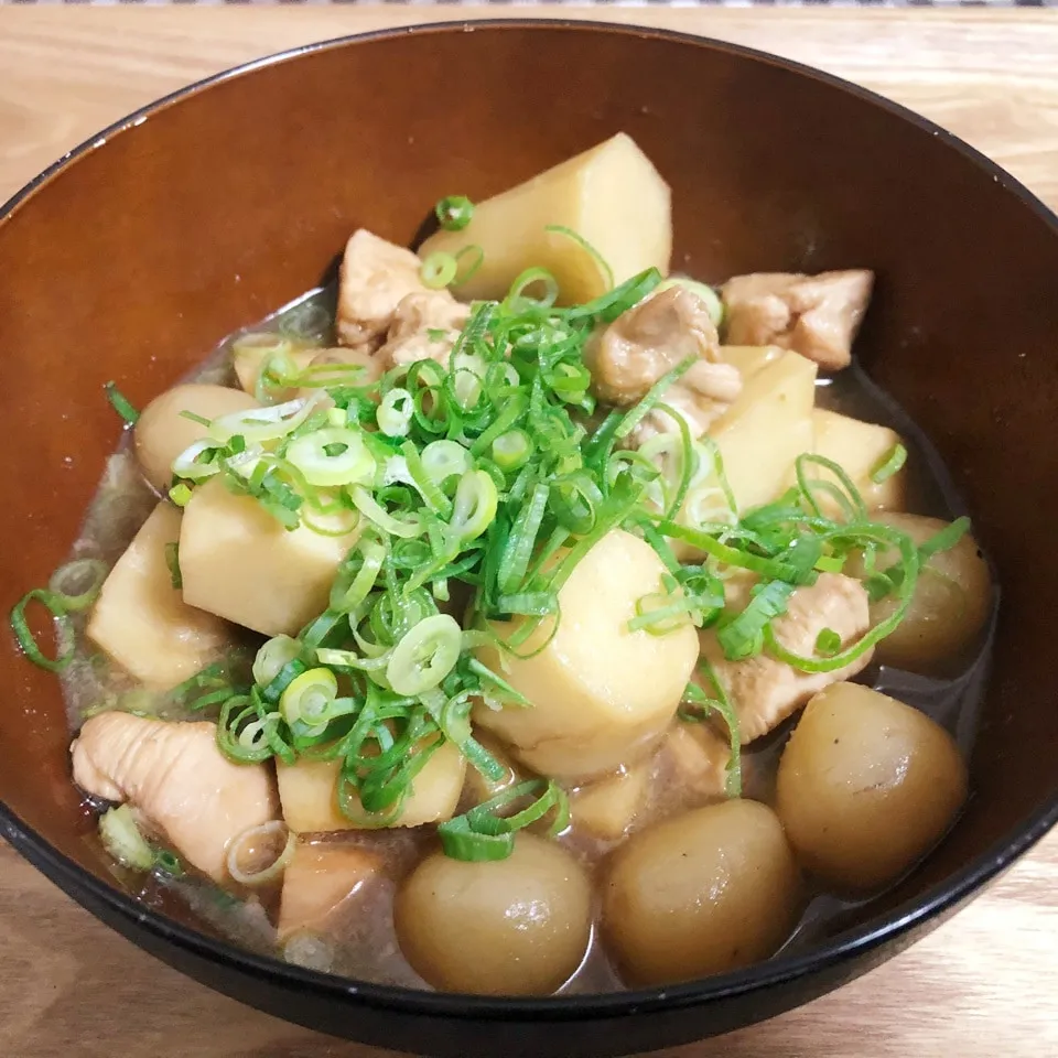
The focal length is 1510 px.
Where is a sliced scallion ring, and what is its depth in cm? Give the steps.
Pixel: (263, 421)
Edge pixels: (209, 434), (314, 409)
Span in the image = √((314 − 209)² + (434 − 409)²) = 108 px
True span ≈ 1.7 cm
Depth = focal length × true span / span in the image = 1510 × 1.7 / 108 = 23.8 cm
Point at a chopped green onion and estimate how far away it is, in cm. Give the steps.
Pixel: (724, 712)
Edge pixels: (699, 659), (741, 796)
Span in the image = √((741 − 699)² + (796 − 659)²) = 143 px
True span ≈ 2.3 cm
Depth = focal length × true span / span in the image = 1510 × 2.3 / 143 = 24.3 cm
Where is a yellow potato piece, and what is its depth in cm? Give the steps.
Pixel: (578, 205)
Edge pixels: (421, 256), (670, 194)
Span in the image = √((670 − 421)² + (256 − 194)²) = 257 px
True span ≈ 4.8 cm
Depth = focal length × true span / span in the image = 1510 × 4.8 / 257 = 28.2 cm
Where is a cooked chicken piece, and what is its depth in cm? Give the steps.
Pixel: (174, 783)
Edge pixels: (79, 734), (258, 824)
Span in the image = √((258 − 79)² + (824 − 734)²) = 200 px
True span ≈ 3.1 cm
Depth = focal length × true span / span in the image = 1510 × 3.1 / 200 = 23.4 cm
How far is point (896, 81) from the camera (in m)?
0.319
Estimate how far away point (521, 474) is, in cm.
23.4
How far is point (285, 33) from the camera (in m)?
0.325
